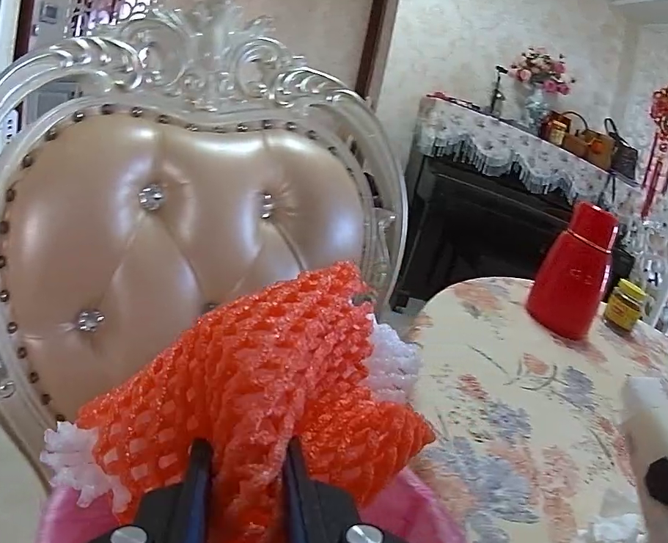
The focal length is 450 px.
dist pixel (121,290) to the floral tablecloth near (529,403) (inches) = 18.4
tufted chair in frame = Yes.
Distance (the jar near (625,306), pixel (48,48)) (inches) = 43.4
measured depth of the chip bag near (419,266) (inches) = Not in view.
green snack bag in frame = No.
